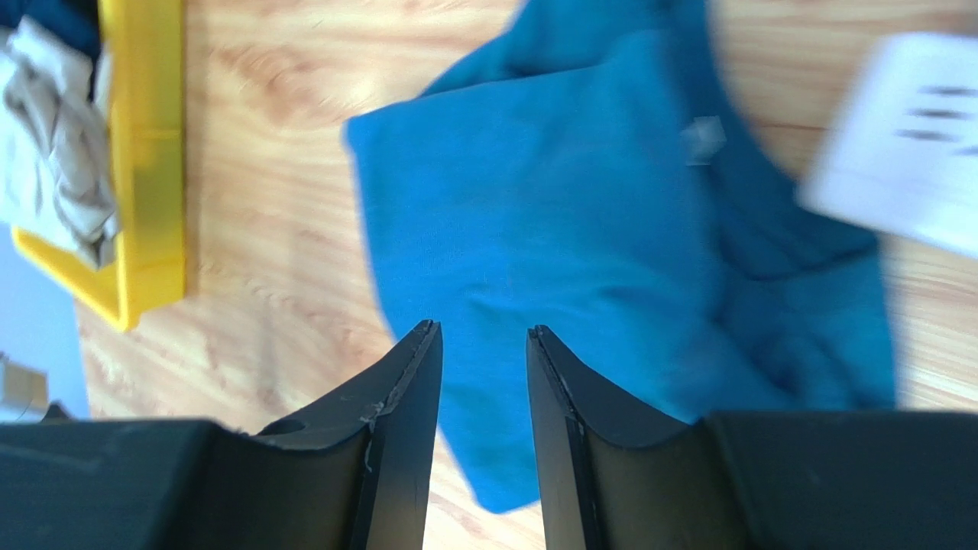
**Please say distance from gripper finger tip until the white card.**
0.14 meters

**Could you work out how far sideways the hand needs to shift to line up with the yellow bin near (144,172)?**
0.29 meters to the left

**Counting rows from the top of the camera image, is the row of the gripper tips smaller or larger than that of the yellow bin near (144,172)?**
larger

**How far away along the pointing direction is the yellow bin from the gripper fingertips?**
0.25 meters

